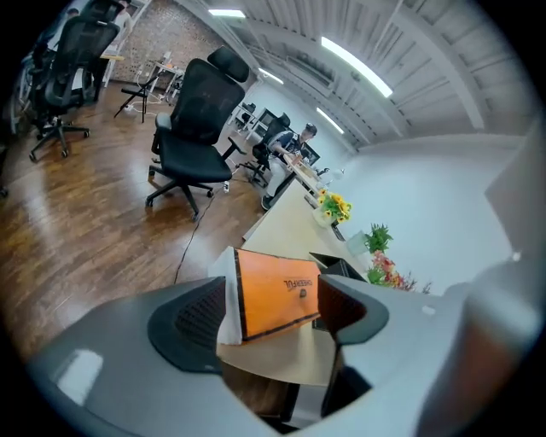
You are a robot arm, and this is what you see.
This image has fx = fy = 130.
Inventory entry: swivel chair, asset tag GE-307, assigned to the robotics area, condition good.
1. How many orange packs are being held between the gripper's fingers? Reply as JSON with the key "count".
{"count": 1}
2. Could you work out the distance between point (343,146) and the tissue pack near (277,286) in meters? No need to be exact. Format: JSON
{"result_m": 5.7}
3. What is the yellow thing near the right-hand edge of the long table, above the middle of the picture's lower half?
A bunch of yellow flowers
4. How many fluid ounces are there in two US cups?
Two US cups hold 16 US fluid ounces.
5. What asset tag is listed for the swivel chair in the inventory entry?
The swivel chair's asset tag is GE-307.
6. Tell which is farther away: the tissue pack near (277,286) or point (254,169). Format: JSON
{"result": "point (254,169)"}
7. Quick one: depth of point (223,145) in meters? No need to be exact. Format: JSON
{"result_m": 2.4}
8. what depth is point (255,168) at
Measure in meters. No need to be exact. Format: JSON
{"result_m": 2.3}
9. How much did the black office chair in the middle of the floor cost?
The photo doesn't show what the chair cost, so I can't tell.
